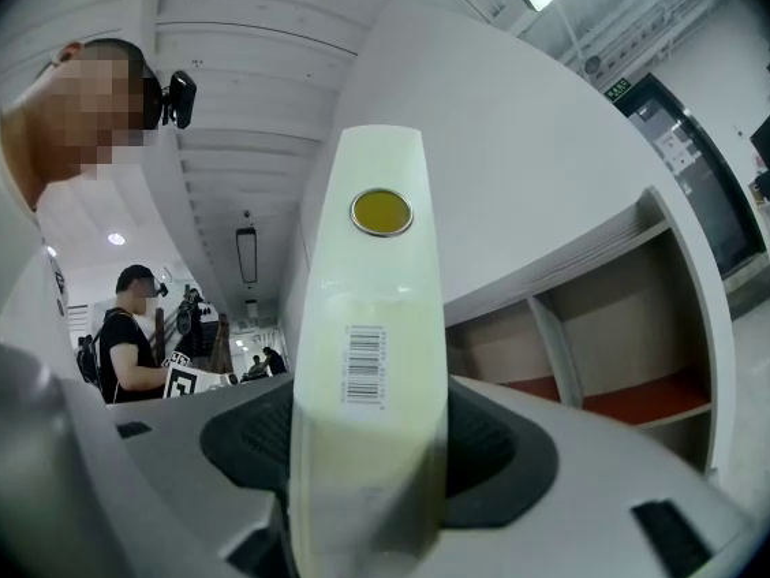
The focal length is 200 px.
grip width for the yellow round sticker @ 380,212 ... 0.032 m
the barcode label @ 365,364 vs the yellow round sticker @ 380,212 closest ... the barcode label
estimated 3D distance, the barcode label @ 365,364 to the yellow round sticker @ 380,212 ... 0.071 m
